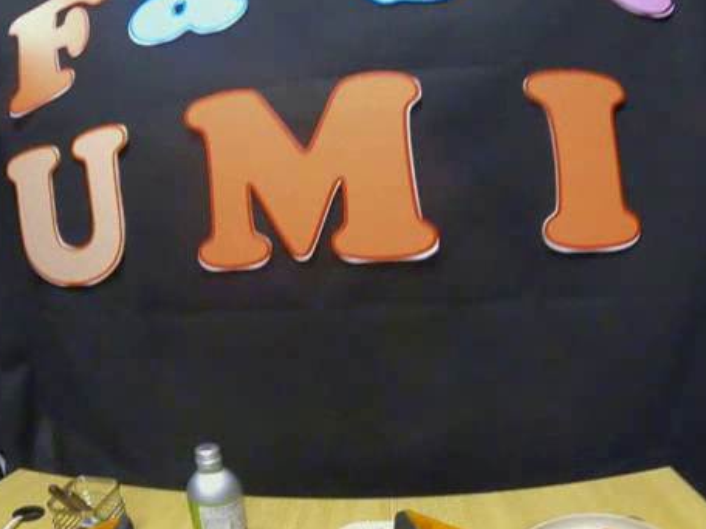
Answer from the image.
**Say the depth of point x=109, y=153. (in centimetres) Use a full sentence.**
Looking through the camera, point x=109, y=153 is about 84.7 cm away.

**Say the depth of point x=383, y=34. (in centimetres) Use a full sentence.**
Looking through the camera, point x=383, y=34 is about 75.2 cm away.

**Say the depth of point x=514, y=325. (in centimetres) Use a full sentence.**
Looking through the camera, point x=514, y=325 is about 73.0 cm away.

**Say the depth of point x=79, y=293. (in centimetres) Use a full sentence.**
Looking through the camera, point x=79, y=293 is about 87.8 cm away.

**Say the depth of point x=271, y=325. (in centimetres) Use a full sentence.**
Looking through the camera, point x=271, y=325 is about 80.0 cm away.

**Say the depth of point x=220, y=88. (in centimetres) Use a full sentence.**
Looking through the camera, point x=220, y=88 is about 80.7 cm away.

